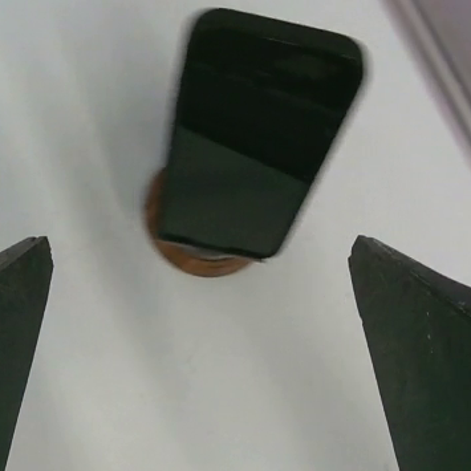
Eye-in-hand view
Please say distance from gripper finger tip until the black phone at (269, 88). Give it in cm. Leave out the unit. 9.3
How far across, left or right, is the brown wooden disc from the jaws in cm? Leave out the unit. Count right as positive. -1.5
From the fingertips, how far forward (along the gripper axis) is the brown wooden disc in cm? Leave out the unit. 11.3
